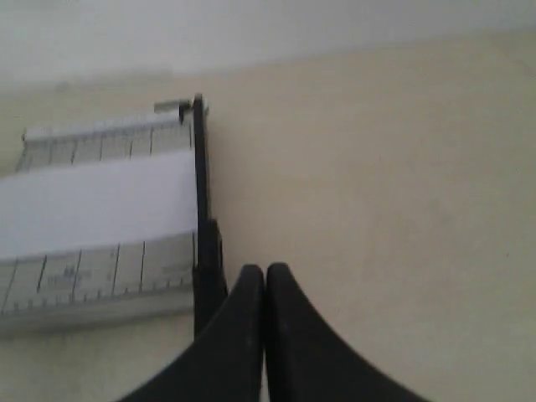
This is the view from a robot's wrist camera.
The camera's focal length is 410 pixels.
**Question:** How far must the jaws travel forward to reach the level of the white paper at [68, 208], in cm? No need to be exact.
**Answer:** 25

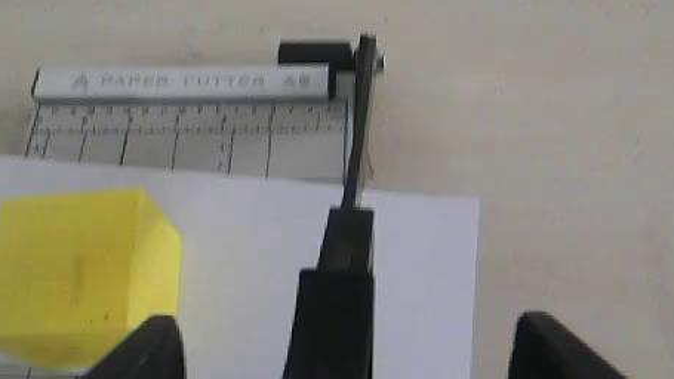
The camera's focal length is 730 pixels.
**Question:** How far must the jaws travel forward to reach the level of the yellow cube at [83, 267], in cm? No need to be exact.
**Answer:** 16

